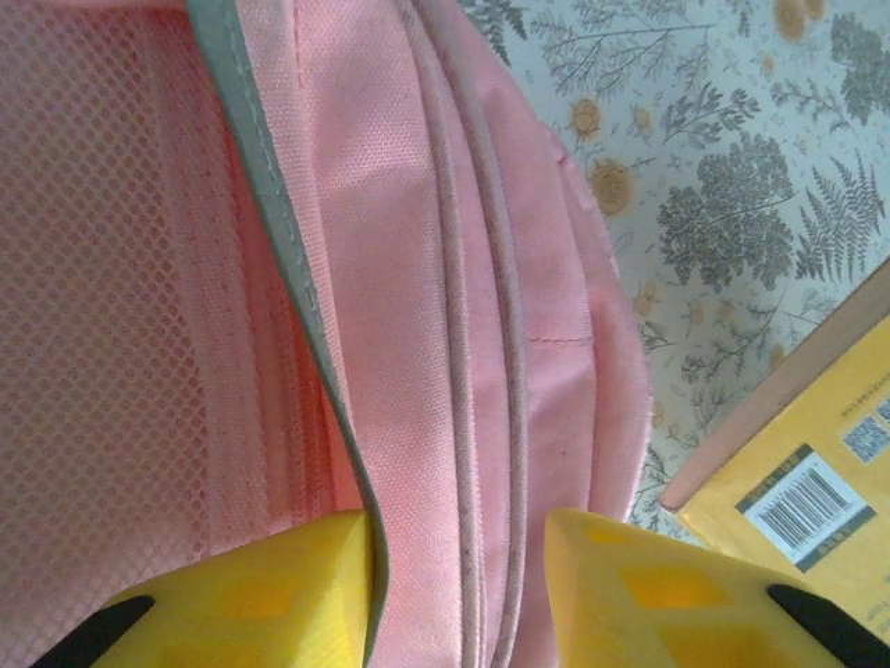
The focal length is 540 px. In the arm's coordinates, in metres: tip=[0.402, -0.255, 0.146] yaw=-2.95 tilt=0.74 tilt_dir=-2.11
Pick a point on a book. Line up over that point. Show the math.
Book: at (789, 490)
Spot straight below the gripper: (435, 521)
Gap right in the image ≈ 0.152 m
Gap up in the image ≈ -0.016 m, ignoring height (the point only appears above the landing spot because of the viewpoint)
Image right, in the arm's axes = (cos(yaw), sin(yaw)) = (cos(-2.95), sin(-2.95)) = (-0.982, -0.190)
Image up, in the arm's axes = (-sin(yaw), cos(yaw)) = (0.190, -0.982)
Move = gap right * image right + gap up * image up = 0.152 * (-0.982, -0.190) + (-0.016) * (0.190, -0.982) = (-0.152, -0.013) m
Goal = tip + move = (0.402, -0.255) + (-0.152, -0.013) = (0.250, -0.268) m
Length of the move = sqrt((-0.152)^2 + (-0.013)^2) = 0.153 m
Lined up before moving (within 0.02 m)? 0.153 >= 0.02, so no
